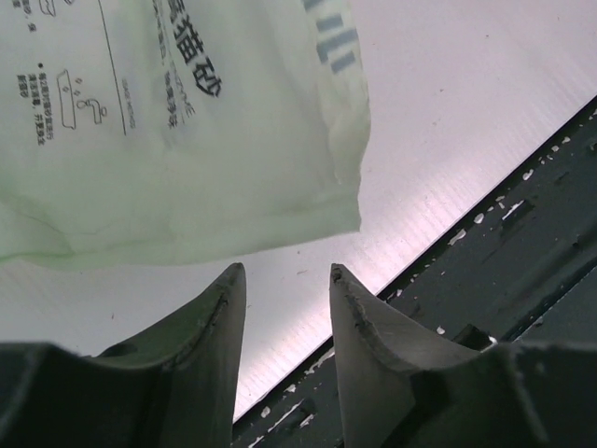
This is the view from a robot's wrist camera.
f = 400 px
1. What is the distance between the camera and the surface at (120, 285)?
19.7 centimeters
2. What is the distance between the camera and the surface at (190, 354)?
7.0 centimeters
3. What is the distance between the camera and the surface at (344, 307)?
10.5 centimeters
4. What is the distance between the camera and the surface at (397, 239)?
20.6 centimeters
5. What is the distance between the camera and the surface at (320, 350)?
20.6 centimeters
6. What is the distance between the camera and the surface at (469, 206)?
20.7 centimeters
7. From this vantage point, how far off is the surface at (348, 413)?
10.2 centimeters
